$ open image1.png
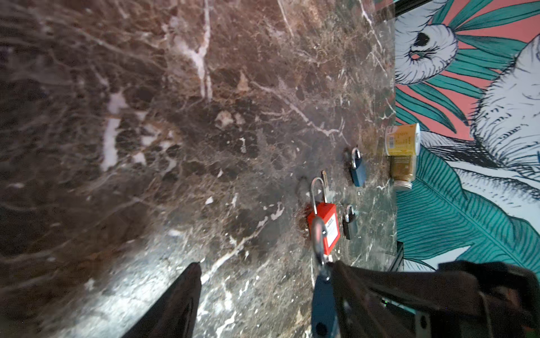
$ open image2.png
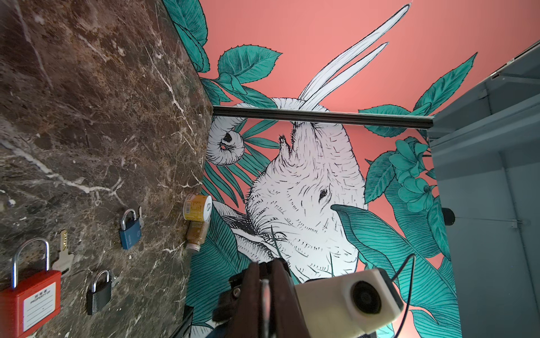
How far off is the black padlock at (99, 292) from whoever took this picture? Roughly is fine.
about 27 cm

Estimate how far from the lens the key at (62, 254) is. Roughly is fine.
about 23 cm

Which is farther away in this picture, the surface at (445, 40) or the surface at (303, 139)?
the surface at (303, 139)

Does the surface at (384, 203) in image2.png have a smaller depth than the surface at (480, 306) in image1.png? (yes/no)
no

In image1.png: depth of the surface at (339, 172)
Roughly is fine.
about 30 cm

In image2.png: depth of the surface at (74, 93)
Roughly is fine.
about 23 cm

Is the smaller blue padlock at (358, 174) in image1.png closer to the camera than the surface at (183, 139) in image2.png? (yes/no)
yes

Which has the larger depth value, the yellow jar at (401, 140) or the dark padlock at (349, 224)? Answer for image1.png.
the yellow jar

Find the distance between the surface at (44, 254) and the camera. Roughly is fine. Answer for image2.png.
about 21 cm

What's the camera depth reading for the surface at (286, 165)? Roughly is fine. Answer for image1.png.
about 20 cm

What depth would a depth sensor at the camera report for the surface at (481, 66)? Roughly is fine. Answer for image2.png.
about 58 cm

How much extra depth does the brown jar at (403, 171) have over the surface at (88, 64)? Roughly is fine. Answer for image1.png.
about 41 cm

